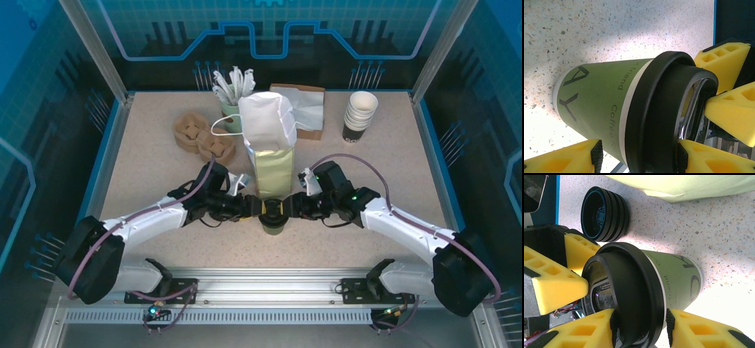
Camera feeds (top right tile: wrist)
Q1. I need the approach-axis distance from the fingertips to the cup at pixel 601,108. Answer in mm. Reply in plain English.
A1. That'd be 18 millimeters.

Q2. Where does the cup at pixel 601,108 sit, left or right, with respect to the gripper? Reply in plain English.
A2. Hmm, left.

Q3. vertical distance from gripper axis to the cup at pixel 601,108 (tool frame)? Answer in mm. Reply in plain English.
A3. 14 millimeters up in the wrist view.

